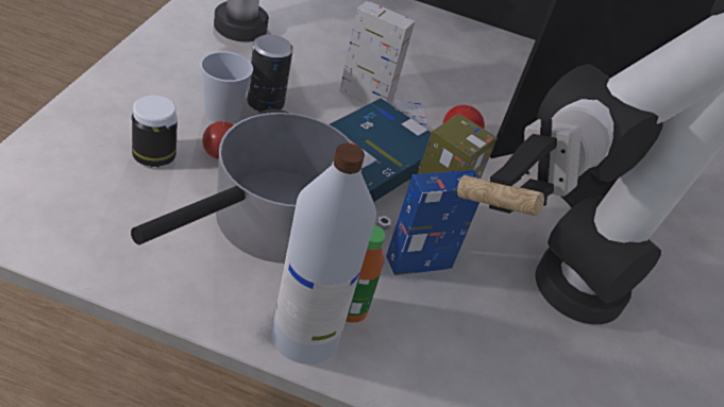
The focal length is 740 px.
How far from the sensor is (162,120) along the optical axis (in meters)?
1.072

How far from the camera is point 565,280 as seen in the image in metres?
1.082

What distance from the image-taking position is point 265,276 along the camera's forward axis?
3.349 ft

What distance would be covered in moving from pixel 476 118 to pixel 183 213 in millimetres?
592

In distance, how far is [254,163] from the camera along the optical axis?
1.148m

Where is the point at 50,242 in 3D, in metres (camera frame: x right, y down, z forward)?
(-0.416, 0.052, 0.990)

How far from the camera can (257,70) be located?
1226 mm

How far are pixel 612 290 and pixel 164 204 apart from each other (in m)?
0.645

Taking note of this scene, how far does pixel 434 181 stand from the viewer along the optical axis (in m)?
0.982

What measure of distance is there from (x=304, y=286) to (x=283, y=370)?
0.143m

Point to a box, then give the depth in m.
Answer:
[375,53], 1.293 m

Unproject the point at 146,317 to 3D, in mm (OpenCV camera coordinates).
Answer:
(-272, 143, 935)

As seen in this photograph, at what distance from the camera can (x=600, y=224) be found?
3.351 feet

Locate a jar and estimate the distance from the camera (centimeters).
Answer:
(154, 131), 107.8 centimeters

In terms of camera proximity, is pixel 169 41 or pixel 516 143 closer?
pixel 516 143

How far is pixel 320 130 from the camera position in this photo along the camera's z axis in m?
1.115

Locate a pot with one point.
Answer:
(266, 171)

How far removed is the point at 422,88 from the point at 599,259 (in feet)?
1.831

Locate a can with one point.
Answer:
[269, 72]
